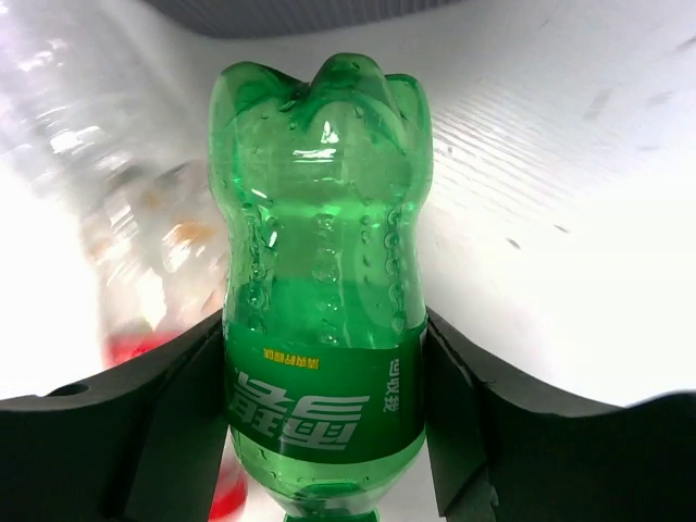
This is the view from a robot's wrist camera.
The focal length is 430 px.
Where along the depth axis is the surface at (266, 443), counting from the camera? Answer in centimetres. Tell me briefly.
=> The surface at (266, 443) lies at roughly 10.5 cm from the camera.
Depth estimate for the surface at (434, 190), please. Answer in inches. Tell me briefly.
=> From the viewpoint of this photo, the surface at (434, 190) is 7.9 in away.
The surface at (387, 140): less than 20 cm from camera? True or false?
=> True
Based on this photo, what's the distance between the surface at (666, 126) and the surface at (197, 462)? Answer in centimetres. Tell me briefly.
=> The real-world distance between the surface at (666, 126) and the surface at (197, 462) is approximately 22.5 cm.
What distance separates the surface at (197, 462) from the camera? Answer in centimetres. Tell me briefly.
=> The depth of the surface at (197, 462) is 10.1 cm.
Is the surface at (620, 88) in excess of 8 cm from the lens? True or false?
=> True
